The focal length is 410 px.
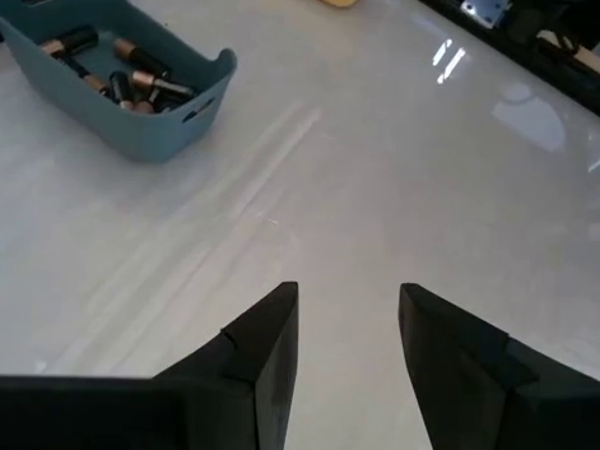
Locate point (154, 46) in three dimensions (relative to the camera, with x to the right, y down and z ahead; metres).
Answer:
(-0.118, -0.145, 0.337)

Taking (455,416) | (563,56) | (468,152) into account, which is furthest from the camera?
(563,56)

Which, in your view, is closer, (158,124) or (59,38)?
(158,124)

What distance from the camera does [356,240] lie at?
0.33 m

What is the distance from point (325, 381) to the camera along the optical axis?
266 millimetres

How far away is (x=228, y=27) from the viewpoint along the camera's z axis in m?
0.42

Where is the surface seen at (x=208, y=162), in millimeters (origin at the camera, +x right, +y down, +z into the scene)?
(-72, -49, 326)

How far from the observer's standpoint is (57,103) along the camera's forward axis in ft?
0.98

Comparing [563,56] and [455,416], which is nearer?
[455,416]

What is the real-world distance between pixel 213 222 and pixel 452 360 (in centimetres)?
24.7

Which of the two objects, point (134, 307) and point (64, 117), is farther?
point (64, 117)

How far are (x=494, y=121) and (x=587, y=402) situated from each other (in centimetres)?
49.7

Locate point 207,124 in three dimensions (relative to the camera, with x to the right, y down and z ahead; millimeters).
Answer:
(-73, -79, 325)

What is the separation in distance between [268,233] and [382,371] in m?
0.13

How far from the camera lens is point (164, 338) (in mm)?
250

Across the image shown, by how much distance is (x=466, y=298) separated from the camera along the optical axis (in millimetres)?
335

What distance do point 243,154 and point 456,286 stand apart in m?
0.21

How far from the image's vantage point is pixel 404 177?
385 millimetres

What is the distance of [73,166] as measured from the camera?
290 mm

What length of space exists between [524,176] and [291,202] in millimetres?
273

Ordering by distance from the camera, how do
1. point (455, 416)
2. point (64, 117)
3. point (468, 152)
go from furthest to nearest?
point (468, 152) > point (64, 117) > point (455, 416)

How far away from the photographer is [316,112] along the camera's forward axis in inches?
15.49

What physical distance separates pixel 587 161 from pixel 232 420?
58.1 centimetres
